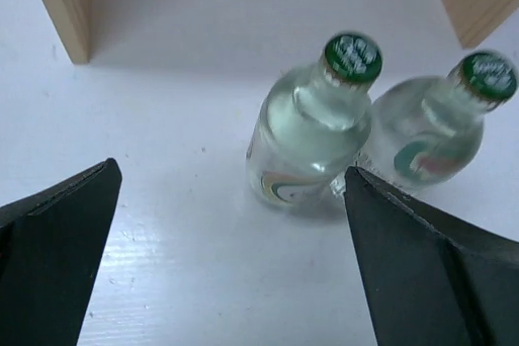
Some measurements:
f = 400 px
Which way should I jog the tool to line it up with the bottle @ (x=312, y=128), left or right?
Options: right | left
right
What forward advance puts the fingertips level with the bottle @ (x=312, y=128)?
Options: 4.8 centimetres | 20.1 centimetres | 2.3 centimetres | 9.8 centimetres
4.8 centimetres
